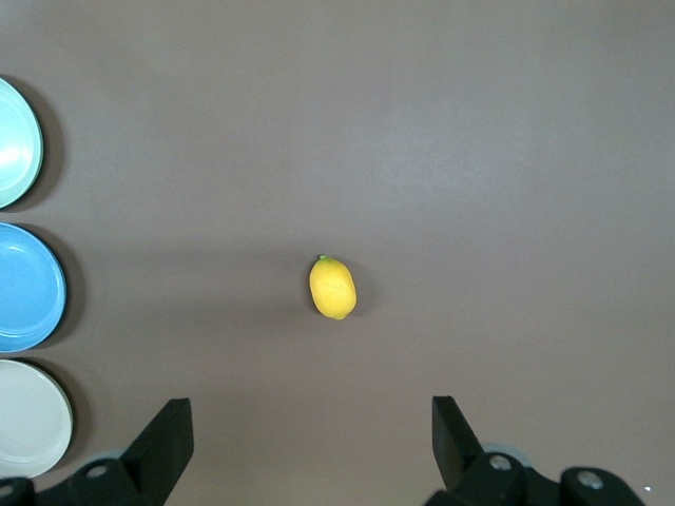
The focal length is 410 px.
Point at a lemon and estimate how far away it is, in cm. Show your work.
Pixel: (331, 284)
Opposite edges: (324, 255), (340, 319)
Apparent size = √((340 - 324)² + (319 - 255)²) = 66 px
Real size ≈ 9.1 cm
Depth = focal length · real size / apparent size = 410 · 9.1 / 66 = 56.5 cm
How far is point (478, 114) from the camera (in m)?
0.57
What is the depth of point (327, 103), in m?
0.57
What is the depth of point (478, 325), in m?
0.61
